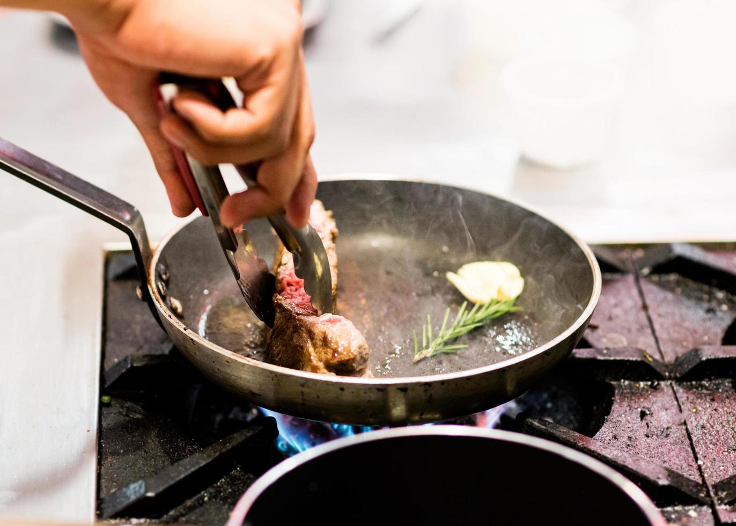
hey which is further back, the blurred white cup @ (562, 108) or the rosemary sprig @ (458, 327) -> the blurred white cup
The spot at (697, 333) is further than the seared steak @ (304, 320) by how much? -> 3.8 in
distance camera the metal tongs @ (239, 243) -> 23.6 in
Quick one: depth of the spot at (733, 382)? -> 25.4 in
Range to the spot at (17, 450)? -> 23.3 in
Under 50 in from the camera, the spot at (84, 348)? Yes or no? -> yes
